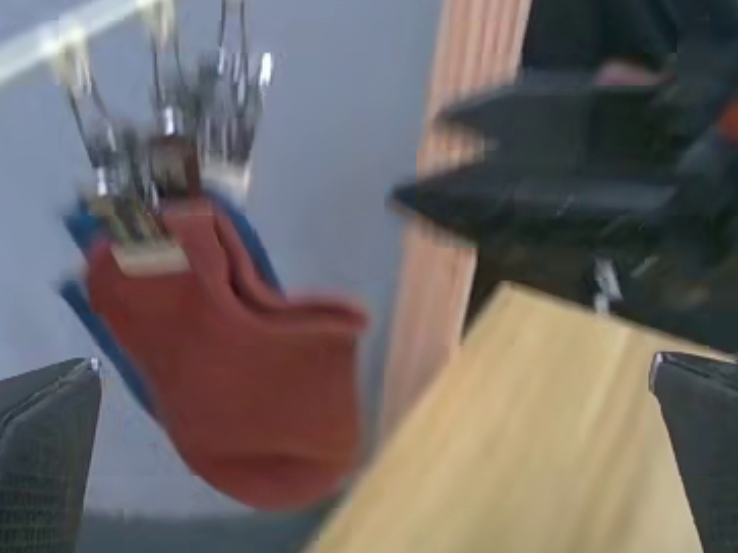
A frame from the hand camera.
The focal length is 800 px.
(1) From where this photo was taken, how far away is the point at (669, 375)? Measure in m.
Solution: 0.107 m
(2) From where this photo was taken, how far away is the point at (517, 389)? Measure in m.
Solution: 0.482 m
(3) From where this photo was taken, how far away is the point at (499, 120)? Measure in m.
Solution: 0.252 m
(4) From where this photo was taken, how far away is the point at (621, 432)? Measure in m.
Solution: 0.460 m
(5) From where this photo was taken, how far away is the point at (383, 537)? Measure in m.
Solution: 0.375 m
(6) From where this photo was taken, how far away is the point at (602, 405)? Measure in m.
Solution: 0.479 m
